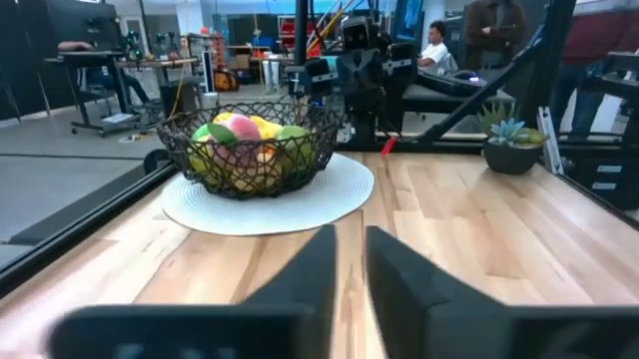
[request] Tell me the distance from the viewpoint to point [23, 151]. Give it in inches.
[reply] 102.0 in
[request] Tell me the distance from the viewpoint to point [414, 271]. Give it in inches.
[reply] 2.8 in
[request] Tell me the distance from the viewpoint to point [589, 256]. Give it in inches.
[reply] 12.3 in
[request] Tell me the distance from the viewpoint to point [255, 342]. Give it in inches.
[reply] 1.4 in
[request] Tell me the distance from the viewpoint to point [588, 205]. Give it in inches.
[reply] 15.0 in
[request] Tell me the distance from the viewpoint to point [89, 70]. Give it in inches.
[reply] 132.1 in
